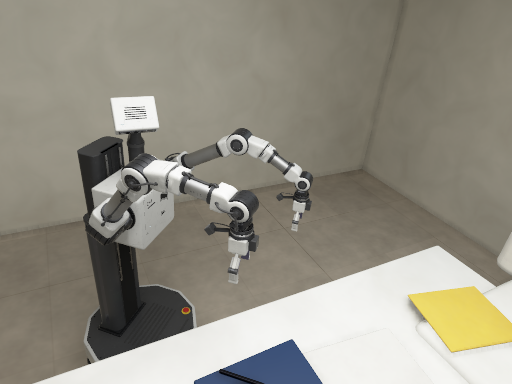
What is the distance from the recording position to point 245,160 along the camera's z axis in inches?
139.39

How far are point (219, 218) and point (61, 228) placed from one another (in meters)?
1.27

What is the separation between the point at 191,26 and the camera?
272.7 centimetres

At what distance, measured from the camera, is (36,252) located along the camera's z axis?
269.2 cm

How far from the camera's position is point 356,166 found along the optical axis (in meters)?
4.32

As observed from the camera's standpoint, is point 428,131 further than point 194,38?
Yes

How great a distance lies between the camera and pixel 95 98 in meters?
2.66

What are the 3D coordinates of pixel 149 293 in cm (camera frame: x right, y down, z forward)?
(-60.5, 57.7, 210.7)

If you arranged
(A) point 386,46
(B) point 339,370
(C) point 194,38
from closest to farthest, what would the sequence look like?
(B) point 339,370 → (C) point 194,38 → (A) point 386,46

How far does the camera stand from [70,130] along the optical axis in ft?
8.82

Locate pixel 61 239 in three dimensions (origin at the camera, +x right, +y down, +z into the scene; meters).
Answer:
(-1.490, 0.364, 2.839)

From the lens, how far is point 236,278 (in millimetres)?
1004

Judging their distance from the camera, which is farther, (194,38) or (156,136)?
(156,136)

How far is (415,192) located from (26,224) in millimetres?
3510

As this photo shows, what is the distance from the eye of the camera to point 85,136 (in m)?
2.76

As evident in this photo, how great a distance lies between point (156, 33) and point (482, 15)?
98.44 inches

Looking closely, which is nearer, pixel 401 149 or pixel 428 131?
pixel 428 131

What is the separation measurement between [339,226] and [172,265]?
149.7 centimetres

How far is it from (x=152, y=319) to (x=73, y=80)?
170.6cm

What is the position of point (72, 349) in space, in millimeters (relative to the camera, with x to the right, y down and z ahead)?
(-1013, 870, 2047)

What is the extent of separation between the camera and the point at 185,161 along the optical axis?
1.65 m

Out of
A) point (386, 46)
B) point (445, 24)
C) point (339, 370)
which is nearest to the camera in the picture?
point (339, 370)

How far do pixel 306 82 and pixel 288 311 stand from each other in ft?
8.14
